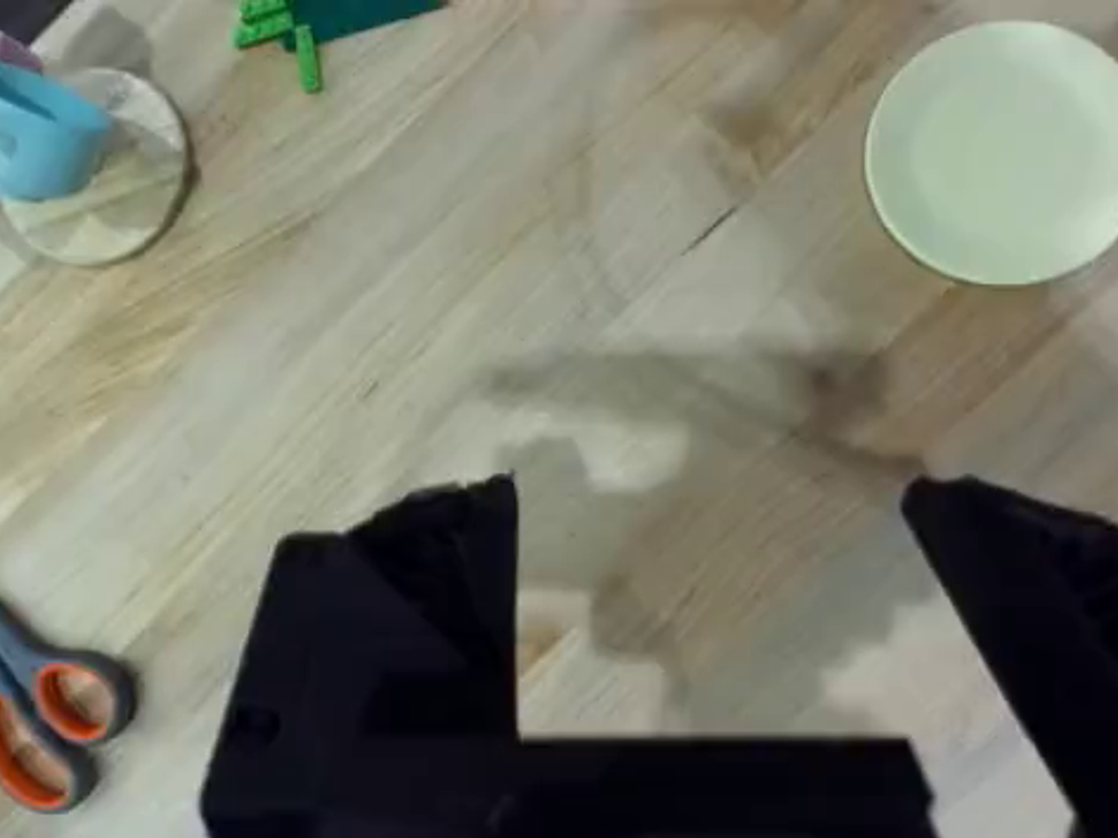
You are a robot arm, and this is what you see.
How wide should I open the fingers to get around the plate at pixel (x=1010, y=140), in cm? 11
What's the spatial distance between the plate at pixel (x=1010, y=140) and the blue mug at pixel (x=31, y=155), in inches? 16
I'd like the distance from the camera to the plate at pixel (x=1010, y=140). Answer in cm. 37
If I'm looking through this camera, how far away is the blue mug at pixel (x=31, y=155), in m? 0.33
